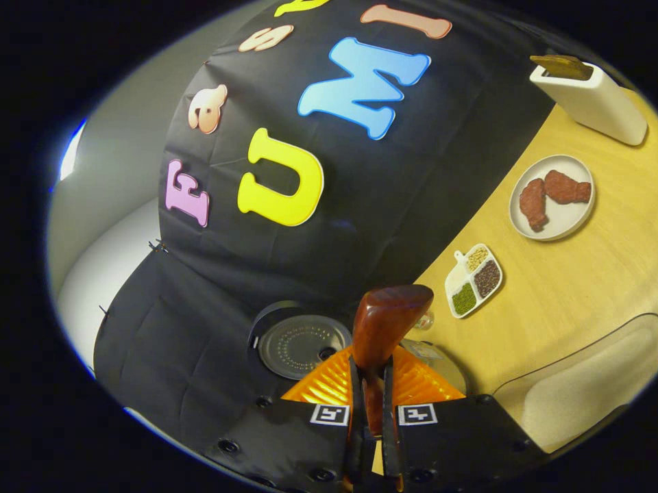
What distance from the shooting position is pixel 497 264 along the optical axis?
1.185ft

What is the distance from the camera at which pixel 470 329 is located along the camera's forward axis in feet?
1.205

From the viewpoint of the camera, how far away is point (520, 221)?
319 mm

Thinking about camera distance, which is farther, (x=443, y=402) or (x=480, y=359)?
(x=480, y=359)

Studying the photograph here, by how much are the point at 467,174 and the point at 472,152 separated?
81mm

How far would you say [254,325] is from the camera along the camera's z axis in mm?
371

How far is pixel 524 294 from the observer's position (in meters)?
0.264

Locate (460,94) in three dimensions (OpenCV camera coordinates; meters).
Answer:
(0.340, -0.506, 0.398)

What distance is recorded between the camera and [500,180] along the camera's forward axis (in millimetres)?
495

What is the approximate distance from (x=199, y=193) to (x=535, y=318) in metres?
1.222

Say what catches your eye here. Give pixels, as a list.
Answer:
- wooden table (604, 274)
- white chopstick holder (591, 102)

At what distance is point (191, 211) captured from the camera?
0.952 meters

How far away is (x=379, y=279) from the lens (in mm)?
816

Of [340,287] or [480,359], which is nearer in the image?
[480,359]

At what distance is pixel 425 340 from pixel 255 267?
77.3cm

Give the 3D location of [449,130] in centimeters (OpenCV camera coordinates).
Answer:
(32.2, -38.5, 47.6)

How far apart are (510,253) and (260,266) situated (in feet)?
3.017

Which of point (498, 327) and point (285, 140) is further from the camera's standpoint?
point (285, 140)
